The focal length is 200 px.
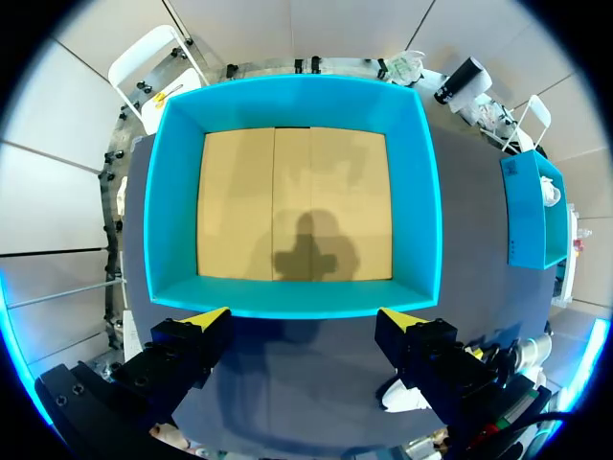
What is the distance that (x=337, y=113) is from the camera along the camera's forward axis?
0.950 feet

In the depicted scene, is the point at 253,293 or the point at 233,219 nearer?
the point at 253,293

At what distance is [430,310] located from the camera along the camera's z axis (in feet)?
1.131

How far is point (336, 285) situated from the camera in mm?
313

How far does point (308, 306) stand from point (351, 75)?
5.375 feet

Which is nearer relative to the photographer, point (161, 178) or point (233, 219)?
point (161, 178)

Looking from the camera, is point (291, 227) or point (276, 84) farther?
point (291, 227)

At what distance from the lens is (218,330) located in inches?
3.43

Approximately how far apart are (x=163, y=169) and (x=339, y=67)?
62.77 inches

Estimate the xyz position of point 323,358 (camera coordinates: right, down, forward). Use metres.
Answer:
(0.036, 0.243, 0.343)

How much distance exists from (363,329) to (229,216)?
0.323 meters

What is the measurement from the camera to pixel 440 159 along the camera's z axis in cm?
34.6

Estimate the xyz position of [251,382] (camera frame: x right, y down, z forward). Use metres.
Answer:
(-0.116, 0.320, 0.341)

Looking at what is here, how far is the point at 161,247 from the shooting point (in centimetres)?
23.1

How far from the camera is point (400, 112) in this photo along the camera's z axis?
0.836 feet

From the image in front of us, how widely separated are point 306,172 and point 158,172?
240 millimetres

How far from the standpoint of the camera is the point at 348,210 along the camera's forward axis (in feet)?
1.113

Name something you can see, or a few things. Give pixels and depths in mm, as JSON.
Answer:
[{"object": "box", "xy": [291, 96], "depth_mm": 247}]
